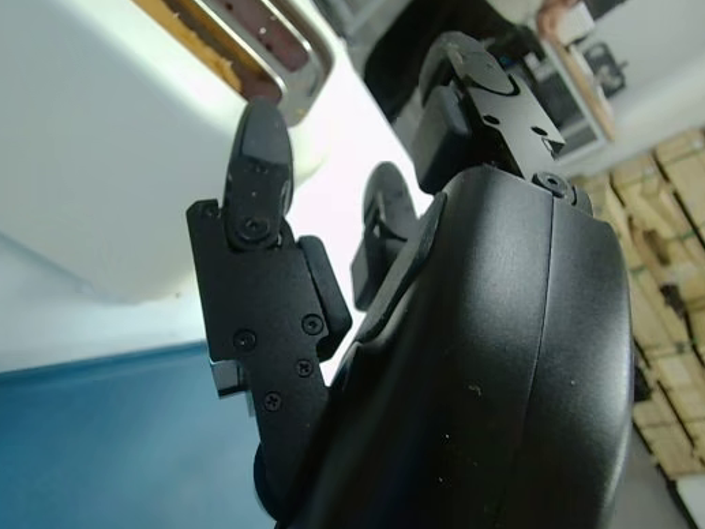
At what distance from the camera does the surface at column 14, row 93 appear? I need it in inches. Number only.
5.2
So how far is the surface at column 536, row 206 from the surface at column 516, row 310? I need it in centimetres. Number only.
2.2
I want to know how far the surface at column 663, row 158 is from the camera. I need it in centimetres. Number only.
243.0
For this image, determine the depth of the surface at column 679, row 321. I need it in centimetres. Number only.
247.2
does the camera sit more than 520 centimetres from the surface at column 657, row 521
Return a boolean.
false
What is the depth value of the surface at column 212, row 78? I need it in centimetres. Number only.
13.2
